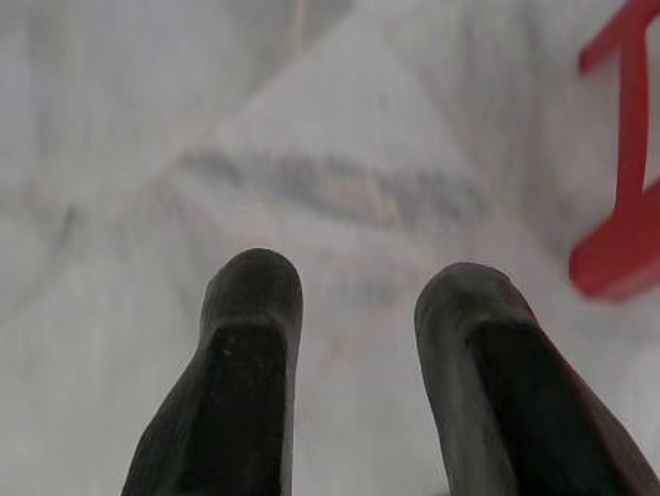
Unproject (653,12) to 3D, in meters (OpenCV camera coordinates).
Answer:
(0.335, -0.244, 0.621)

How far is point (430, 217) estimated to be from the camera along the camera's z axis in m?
0.72

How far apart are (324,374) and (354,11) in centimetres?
49.5

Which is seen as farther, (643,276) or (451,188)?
(451,188)

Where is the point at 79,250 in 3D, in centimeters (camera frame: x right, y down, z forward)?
(-31.2, 0.3, 74.1)

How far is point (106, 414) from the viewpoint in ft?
2.24

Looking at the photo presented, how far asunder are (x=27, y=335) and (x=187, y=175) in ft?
0.90

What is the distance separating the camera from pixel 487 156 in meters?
0.74

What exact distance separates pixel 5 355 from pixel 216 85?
43.1cm

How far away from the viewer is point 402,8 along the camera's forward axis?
32.48 inches

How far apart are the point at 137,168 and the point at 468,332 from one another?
29.62 inches

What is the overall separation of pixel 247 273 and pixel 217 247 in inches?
25.48

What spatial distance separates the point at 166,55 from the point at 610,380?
695mm

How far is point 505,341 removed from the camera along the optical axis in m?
0.07

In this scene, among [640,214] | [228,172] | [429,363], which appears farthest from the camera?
[228,172]

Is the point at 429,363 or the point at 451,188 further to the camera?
the point at 451,188

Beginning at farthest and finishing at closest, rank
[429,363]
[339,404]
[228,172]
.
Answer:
[228,172]
[339,404]
[429,363]

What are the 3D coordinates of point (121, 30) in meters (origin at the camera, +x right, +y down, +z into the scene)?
(-0.294, -0.307, 0.841)

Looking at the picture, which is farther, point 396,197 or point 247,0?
point 247,0

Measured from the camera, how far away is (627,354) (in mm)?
659

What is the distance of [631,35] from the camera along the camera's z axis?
648 mm

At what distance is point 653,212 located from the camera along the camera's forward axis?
0.54 metres

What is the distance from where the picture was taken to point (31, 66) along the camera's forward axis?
2.739 feet
